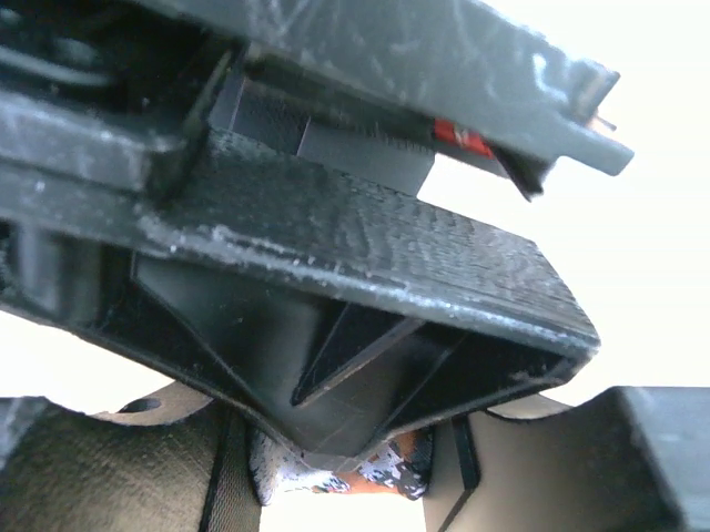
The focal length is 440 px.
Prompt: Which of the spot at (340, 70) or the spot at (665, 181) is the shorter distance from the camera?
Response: spot at (340, 70)

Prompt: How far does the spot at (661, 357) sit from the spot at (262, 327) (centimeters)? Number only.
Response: 15.7

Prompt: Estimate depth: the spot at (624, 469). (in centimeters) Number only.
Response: 3.1

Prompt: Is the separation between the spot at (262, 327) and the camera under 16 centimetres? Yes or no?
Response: yes

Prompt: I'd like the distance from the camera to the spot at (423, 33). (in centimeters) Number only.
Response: 3.7

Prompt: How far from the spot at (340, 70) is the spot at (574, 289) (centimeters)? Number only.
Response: 14.2

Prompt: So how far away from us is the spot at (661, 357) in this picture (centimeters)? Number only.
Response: 15.8

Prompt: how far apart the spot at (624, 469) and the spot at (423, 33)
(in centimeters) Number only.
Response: 3.7

